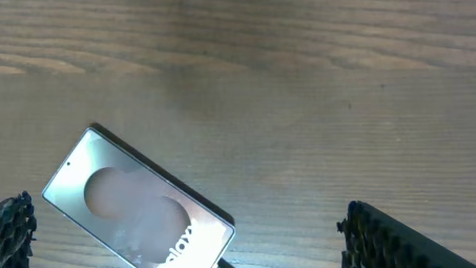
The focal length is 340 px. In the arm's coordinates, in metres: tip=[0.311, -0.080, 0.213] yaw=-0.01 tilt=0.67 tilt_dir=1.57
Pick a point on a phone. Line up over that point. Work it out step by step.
Phone: pixel (138, 210)
Where the gripper would land: (197, 189)
Error right in the picture ≈ -0.052 m
Error up in the picture ≈ -0.018 m
Picture right, in the arm's axes = (cos(yaw), sin(yaw)) = (cos(-0.01), sin(-0.01)) = (1.000, -0.010)
Picture up, in the arm's axes = (-sin(yaw), cos(yaw)) = (0.010, 1.000)
Move = error right · picture right + error up · picture up = -0.052 · (1.000, -0.010) + (-0.018) · (0.010, 1.000) = (-0.052, -0.017) m
New position = tip + move = (0.311, -0.080) + (-0.052, -0.017) = (0.259, -0.097) m
Length of the move = √((-0.052)² + (-0.017)²) = 0.055 m
Lined up before moving (within 0.02 m)? 0.055 ≥ 0.02, so no
